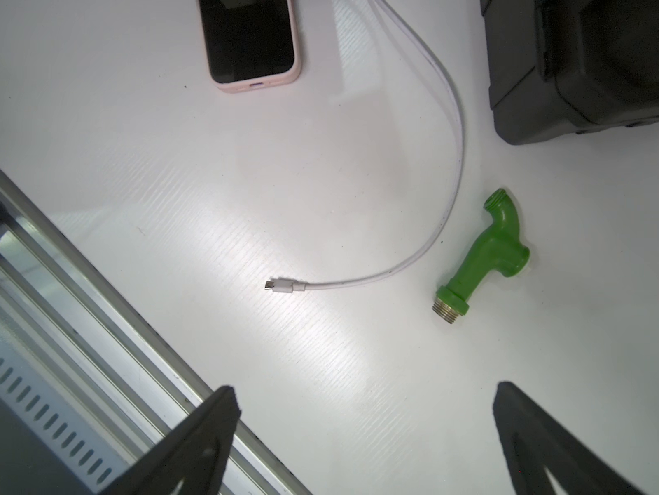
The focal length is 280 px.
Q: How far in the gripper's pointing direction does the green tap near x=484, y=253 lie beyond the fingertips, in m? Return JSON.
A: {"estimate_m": 0.130}
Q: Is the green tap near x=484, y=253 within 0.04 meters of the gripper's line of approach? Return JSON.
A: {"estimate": false}
